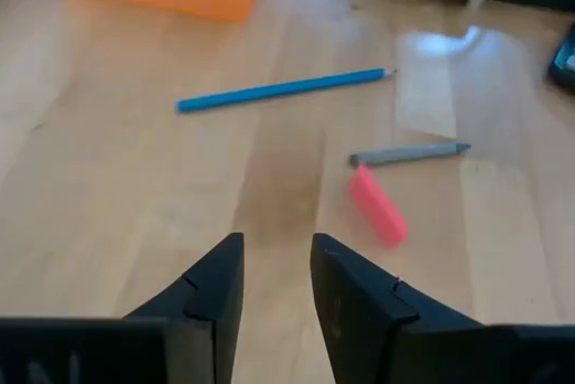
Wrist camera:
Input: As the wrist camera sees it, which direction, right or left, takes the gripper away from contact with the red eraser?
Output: left
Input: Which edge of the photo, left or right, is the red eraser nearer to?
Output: right
